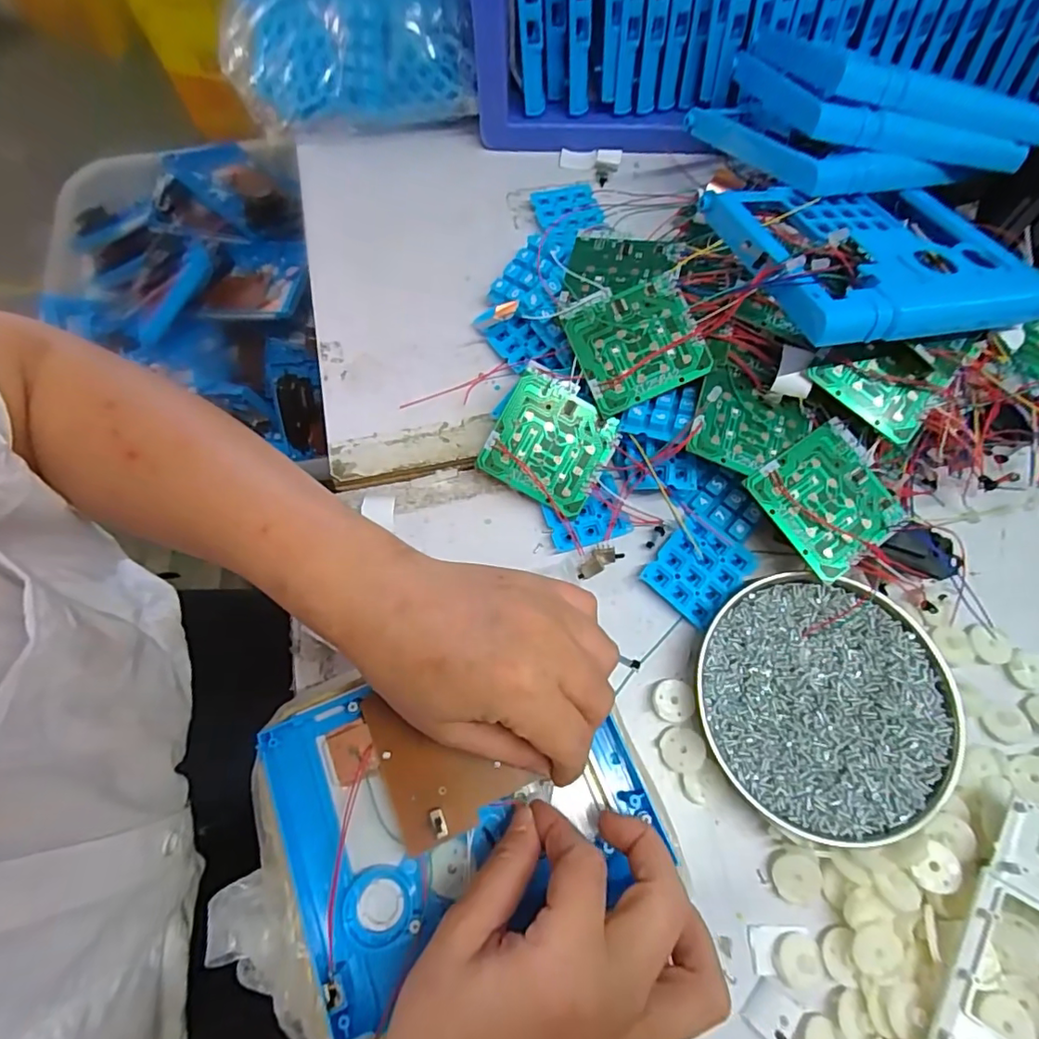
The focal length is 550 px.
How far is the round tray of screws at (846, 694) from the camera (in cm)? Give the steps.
Endpoints: (841, 577), (840, 847)
Physical size: about 14.9 cm
Size in the image = sqrt((841 - 840)^2 + (847 - 577)^2) = 270 px
Depth = focal length * physical size / size in the image = 550 * 14.9 / 270 = 30.4 cm
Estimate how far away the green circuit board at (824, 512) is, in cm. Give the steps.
Endpoints: (786, 449), (867, 554)
Physical size: about 7.6 cm
Size in the image = sqrt((867 - 786)^2 + (554 - 449)^2) = 133 px
Depth = focal length * physical size / size in the image = 550 * 7.6 / 133 = 31.4 cm
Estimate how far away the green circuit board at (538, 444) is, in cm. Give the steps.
Endpoints: (572, 383), (512, 490)
Physical size: about 7.7 cm
Size in the image = sqrt((572 - 512)^2 + (490 - 383)^2) = 123 px
Depth = focal length * physical size / size in the image = 550 * 7.7 / 123 = 34.4 cm
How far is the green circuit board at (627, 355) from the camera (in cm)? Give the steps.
Endpoints: (580, 369), (693, 319)
Physical size: about 7.5 cm
Size in the image = sqrt((693 - 580)^2 + (369 - 319)^2) = 124 px
Depth = focal length * physical size / size in the image = 550 * 7.5 / 124 = 33.3 cm
